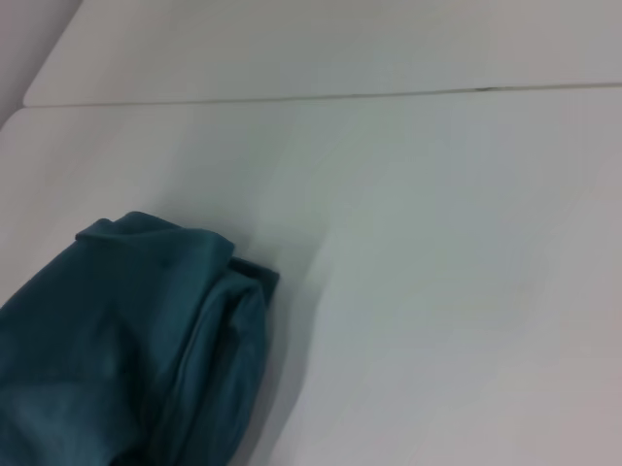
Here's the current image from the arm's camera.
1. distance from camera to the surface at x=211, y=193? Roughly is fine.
approx. 0.54 m
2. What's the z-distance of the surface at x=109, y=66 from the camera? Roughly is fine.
approx. 0.77 m
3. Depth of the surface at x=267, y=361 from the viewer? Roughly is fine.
approx. 0.41 m
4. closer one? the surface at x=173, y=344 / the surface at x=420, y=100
the surface at x=173, y=344
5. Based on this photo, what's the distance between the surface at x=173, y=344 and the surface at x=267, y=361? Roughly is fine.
approx. 0.07 m
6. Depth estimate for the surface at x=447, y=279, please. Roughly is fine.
approx. 0.38 m
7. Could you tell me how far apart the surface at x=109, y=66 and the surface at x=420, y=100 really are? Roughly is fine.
approx. 0.48 m
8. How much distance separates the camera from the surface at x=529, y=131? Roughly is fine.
approx. 0.40 m
